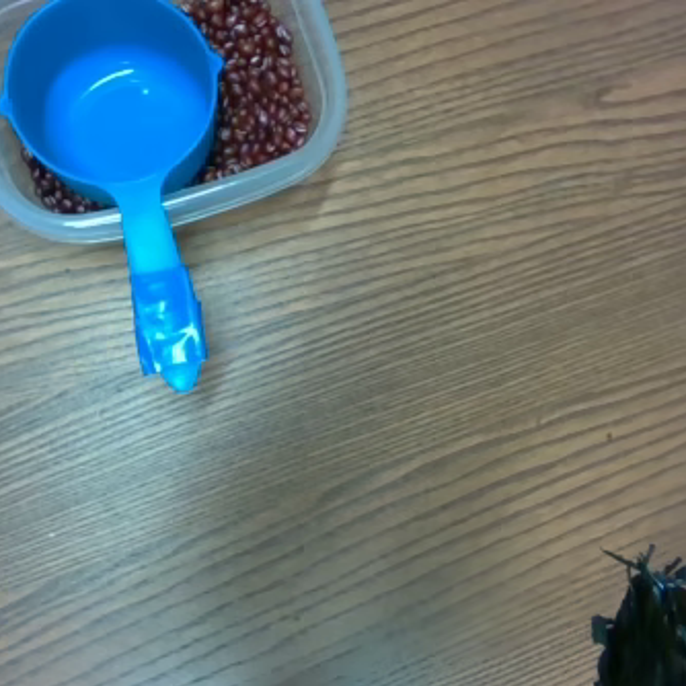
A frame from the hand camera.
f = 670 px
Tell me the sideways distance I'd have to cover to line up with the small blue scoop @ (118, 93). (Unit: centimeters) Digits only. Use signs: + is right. -9
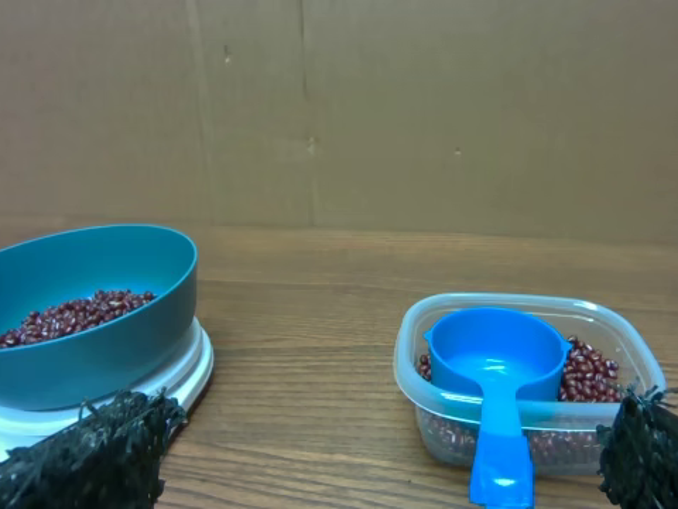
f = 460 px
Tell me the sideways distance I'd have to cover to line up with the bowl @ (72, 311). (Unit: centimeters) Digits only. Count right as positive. -24
